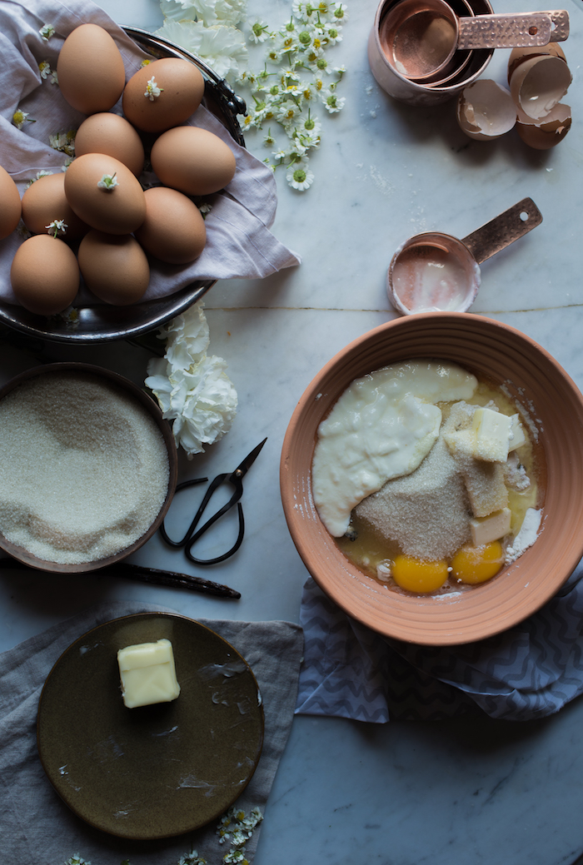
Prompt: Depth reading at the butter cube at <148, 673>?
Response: 0.487 m

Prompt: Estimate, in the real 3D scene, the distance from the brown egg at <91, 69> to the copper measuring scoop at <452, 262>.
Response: 0.267 m

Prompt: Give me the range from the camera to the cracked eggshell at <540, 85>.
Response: 0.536 m

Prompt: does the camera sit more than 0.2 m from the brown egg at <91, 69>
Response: yes

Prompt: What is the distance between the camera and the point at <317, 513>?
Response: 0.498 m

